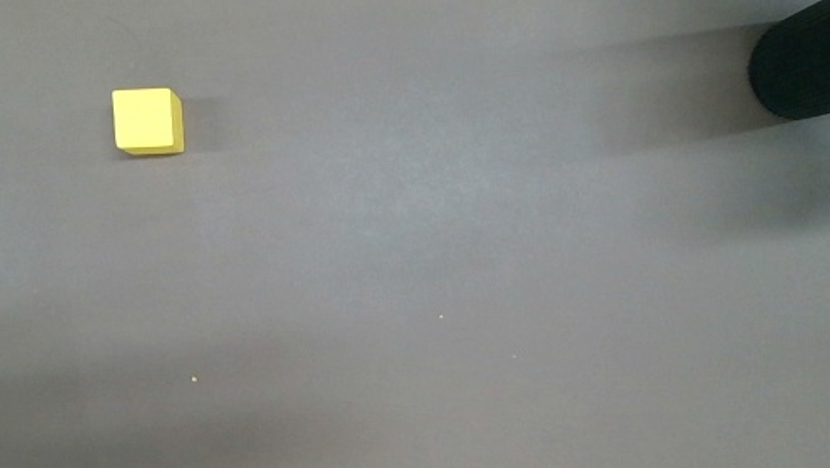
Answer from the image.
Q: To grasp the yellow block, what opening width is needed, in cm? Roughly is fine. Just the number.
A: 6
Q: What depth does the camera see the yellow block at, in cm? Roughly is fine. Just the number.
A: 55
